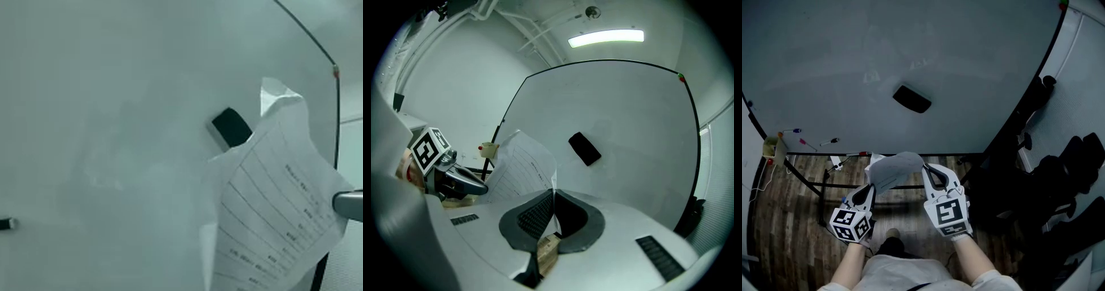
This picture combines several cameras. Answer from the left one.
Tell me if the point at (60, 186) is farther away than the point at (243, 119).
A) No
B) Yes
A
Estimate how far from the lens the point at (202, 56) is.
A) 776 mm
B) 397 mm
B
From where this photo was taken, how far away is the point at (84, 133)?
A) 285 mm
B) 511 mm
A
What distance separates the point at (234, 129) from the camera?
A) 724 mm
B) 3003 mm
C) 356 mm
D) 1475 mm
C
